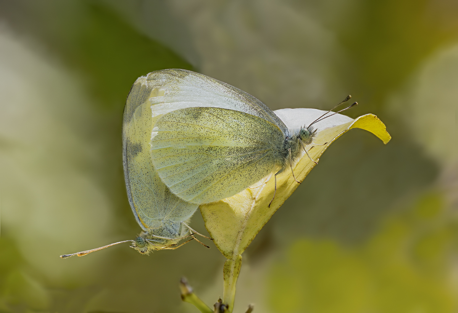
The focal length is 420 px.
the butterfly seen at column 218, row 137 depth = 7.1 cm
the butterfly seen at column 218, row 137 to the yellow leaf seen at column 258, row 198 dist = 1.6 cm
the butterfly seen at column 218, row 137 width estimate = 2.8 cm
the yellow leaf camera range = 5.9 cm
